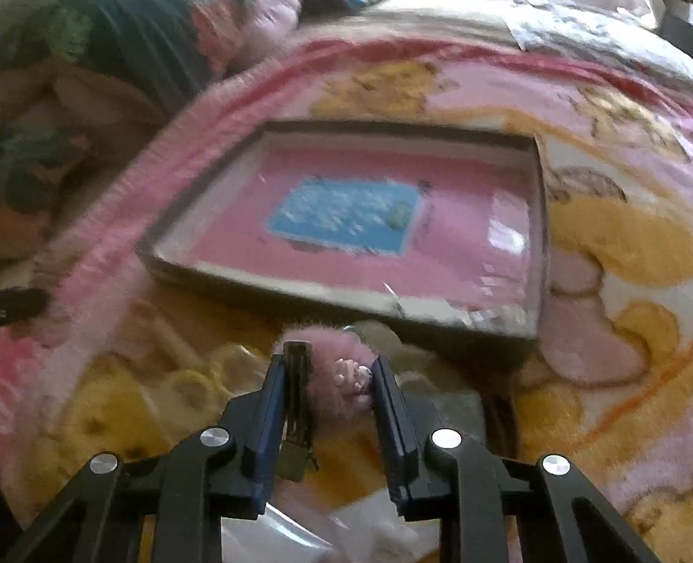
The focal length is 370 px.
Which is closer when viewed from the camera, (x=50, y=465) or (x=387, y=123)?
(x=50, y=465)

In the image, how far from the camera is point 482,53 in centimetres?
54.4

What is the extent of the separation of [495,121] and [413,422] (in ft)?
1.360

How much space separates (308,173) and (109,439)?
29.6 cm

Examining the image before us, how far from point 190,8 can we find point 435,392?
2.061 ft

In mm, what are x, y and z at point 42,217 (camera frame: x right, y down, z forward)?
(-438, -92, 396)

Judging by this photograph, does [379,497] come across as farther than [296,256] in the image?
No

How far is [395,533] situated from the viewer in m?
0.132

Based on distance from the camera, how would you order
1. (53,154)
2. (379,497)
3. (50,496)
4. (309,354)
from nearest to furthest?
(309,354) < (379,497) < (50,496) < (53,154)

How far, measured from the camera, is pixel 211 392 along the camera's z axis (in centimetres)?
19.6

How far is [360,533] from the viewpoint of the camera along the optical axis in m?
0.131

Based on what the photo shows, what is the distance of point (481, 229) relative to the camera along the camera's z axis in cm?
27.4

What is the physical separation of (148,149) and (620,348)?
582mm

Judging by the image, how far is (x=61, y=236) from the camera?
36.9 centimetres

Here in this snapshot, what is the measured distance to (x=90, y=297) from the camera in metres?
0.292

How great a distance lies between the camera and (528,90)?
446 millimetres

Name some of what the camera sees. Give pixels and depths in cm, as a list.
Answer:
- pink fuzzy hair clip (339, 369): 9.9 cm

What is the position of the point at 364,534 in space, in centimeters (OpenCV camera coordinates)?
(0.9, 10.8, 13.1)
